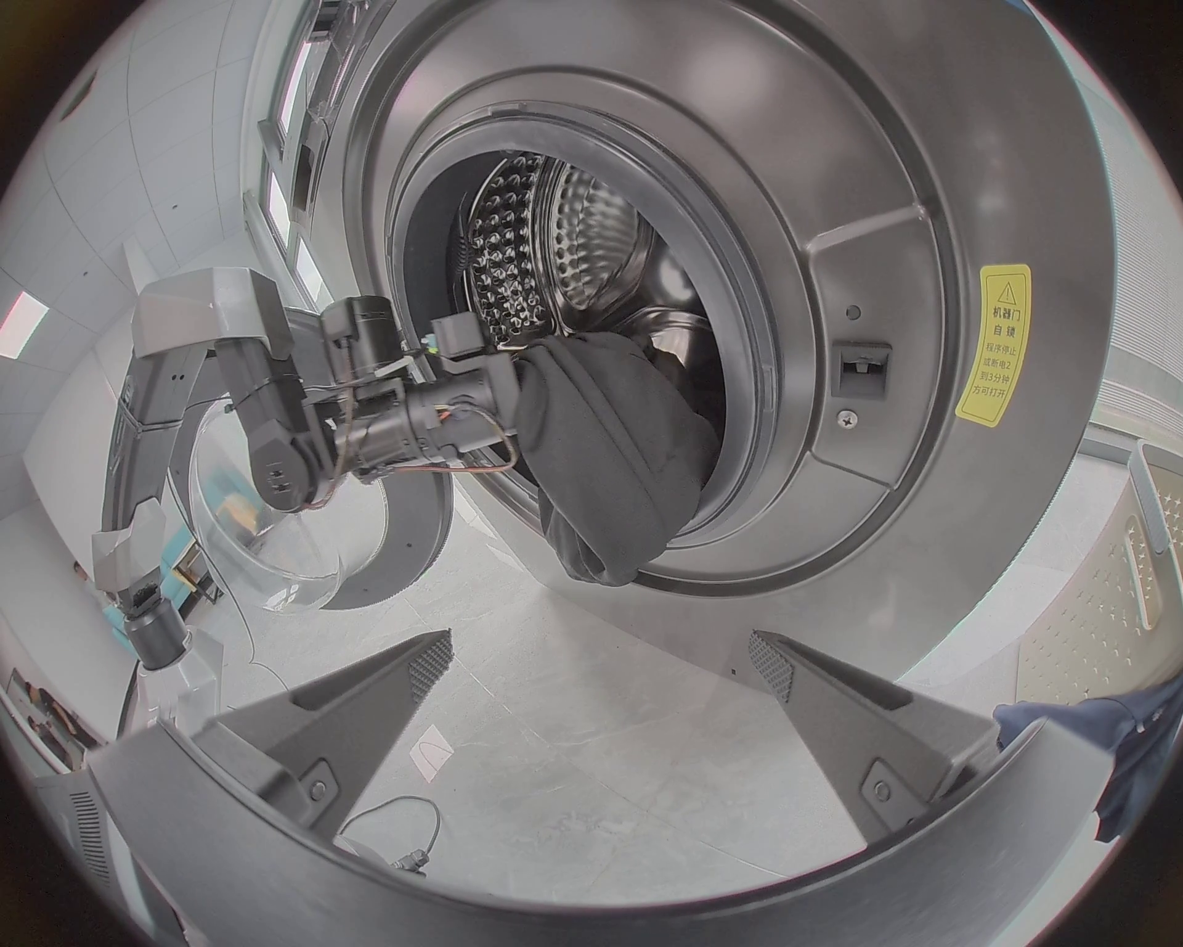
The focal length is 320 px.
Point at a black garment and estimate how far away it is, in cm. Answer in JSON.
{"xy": [610, 456], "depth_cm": 16.9}
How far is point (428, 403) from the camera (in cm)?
18.7
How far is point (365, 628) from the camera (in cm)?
72.5
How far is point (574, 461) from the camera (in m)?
0.168
